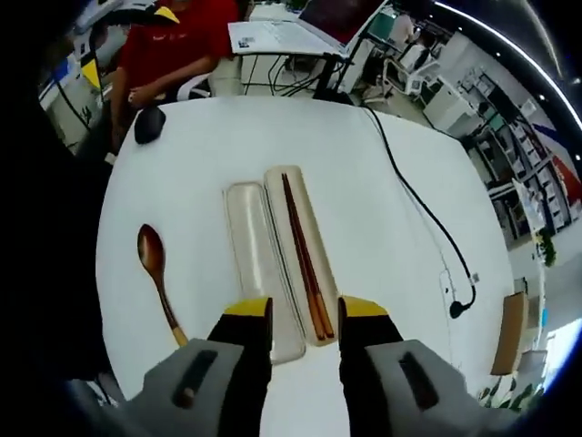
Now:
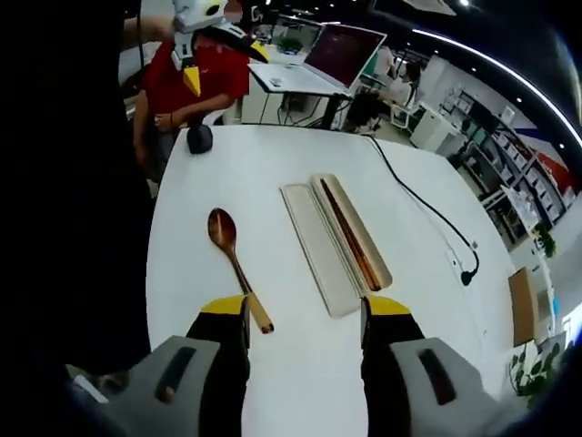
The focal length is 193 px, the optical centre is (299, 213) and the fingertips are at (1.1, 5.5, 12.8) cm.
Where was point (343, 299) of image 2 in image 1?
[282, 344]
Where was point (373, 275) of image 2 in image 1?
[325, 318]
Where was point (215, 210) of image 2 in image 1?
[143, 227]
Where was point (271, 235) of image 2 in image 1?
[203, 259]
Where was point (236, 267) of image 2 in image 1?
[163, 299]
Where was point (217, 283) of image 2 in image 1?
[146, 315]
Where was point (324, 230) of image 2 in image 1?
[271, 252]
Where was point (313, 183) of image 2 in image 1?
[267, 182]
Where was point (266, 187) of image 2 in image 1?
[210, 187]
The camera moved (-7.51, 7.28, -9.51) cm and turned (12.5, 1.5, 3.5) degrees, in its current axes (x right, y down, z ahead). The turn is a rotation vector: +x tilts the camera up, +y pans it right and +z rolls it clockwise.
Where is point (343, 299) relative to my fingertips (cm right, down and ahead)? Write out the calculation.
In image 1: (282, 344)
Lens distortion: too large to triangulate
Depth by eye ≈ 24.3 cm
Right of the camera ≈ 6.0 cm
Down from the camera ≈ 11.8 cm
From the fingertips = (right, down, depth) - fingertips = (6.0, 11.8, 24.3) - (1.1, 5.5, 12.8) = (4.9, 6.3, 11.5) cm
Would closing now pinch that exact spot? no
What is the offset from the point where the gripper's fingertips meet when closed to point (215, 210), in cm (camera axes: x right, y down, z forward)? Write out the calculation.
In image 1: (143, 227)
Lens distortion: too large to triangulate
Depth by eye ≈ 26.3 cm
Right of the camera ≈ -12.4 cm
Down from the camera ≈ -0.4 cm
From the fingertips = (right, down, depth) - fingertips = (-12.4, -0.4, 26.3) - (1.1, 5.5, 12.8) = (-13.5, -5.9, 13.5) cm
Would closing now pinch that exact spot? no
